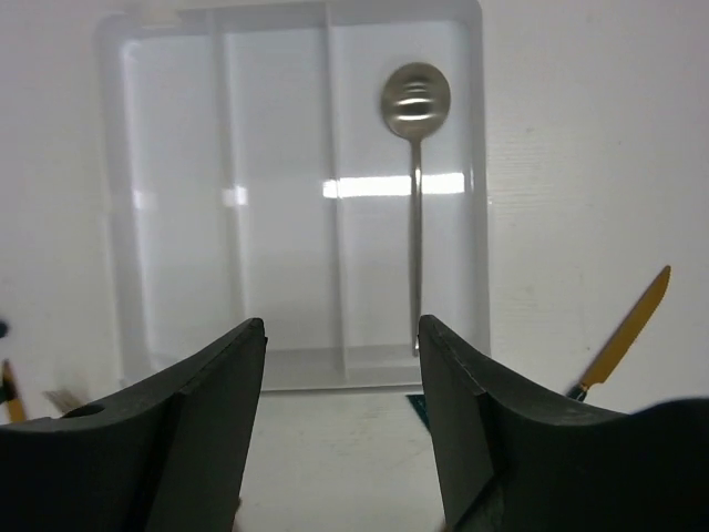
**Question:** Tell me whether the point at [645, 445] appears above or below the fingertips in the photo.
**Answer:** Below.

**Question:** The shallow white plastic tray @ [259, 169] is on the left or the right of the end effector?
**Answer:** Left.

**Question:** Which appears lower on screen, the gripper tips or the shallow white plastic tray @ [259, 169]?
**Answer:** The gripper tips.

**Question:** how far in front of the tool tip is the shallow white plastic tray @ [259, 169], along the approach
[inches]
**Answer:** ~7.4in.

